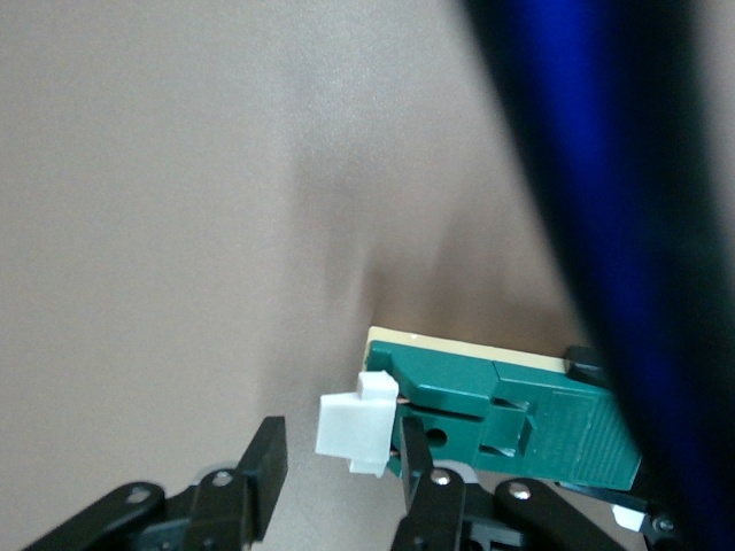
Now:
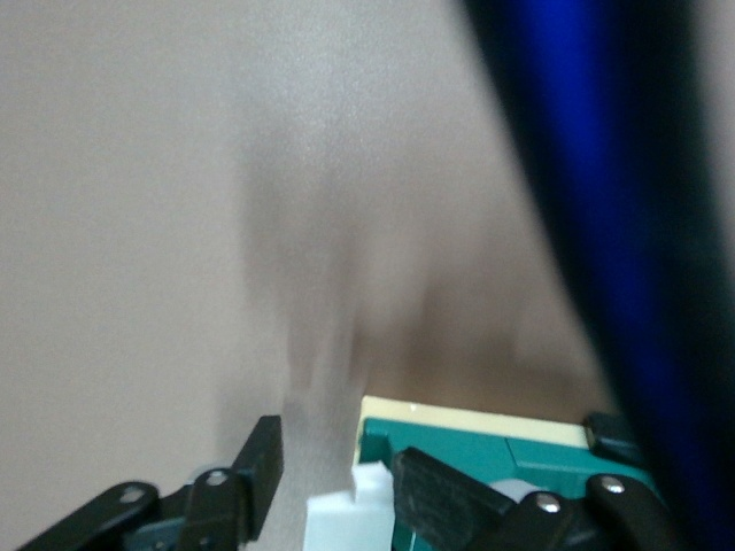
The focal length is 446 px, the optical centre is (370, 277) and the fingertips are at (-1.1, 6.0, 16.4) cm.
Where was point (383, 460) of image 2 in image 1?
[386, 370]
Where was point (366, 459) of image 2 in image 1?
[372, 368]
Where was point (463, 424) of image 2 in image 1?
[457, 350]
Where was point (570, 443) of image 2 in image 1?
[549, 369]
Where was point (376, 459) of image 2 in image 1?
[380, 369]
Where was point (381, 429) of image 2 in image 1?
[385, 349]
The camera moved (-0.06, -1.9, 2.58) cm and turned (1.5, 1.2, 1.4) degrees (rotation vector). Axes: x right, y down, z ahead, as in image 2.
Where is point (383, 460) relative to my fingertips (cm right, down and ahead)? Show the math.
In image 1: (386, 370)
Lens distortion: small
With the camera's turn undone = (386, 370) rotated by (-1.5, -1.2, -1.4) degrees = (379, 382)
Disparity in y = 382 - 460 = -78 px
Pixels from centre = 382 - 277 = 105 px
Depth = (focal length × move down - pixels from centre × move ahead) / disparity = (446 × (-1.9) - 105 × 2.58) / (-78) = (-847.4 - 270.9) / (-78) = -1118.3 / (-78) = 14.3 cm
Right of the camera = (x - centre x) × depth / focal length = (383 - 370) × 14.3 / 446 = 0.4 cm
Down from the camera = (y - centre y) × depth / focal length = (460 - 277) × 14.3 / 446 = 5.9 cm
Offset = (right, down, depth) - fingertips = (0.4, 5.9, 14.3) - (-1.1, 6.0, 16.4) = (1.5, -0.1, -2.1) cm
If I closed now, would that point be between the fingertips? yes
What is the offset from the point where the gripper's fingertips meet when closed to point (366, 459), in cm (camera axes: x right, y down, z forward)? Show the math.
In image 1: (372, 368)
Lens distortion: small
With the camera's turn undone = (372, 368) rotated by (-1.5, -1.2, -1.4) degrees = (365, 380)
Disparity in y = 380 - 459 = -79 px
Pixels from centre = 380 - 277 = 103 px
Depth = (focal length × move down - pixels from centre × move ahead) / disparity = (446 × (-1.9) - 103 × 2.58) / (-79) = (-847.4 - 265.74) / (-79) = -1113.14 / (-79) = 14.1 cm
Right of the camera = (x - centre x) × depth / focal length = (366 - 370) × 14.1 / 446 = -0.1 cm
Down from the camera = (y - centre y) × depth / focal length = (459 - 277) × 14.1 / 446 = 5.8 cm
Offset = (right, down, depth) - fingertips = (-0.1, 5.8, 14.1) - (-1.1, 6.0, 16.4) = (1.0, -0.2, -2.3) cm
If I closed now, would that point be between the fingertips? yes
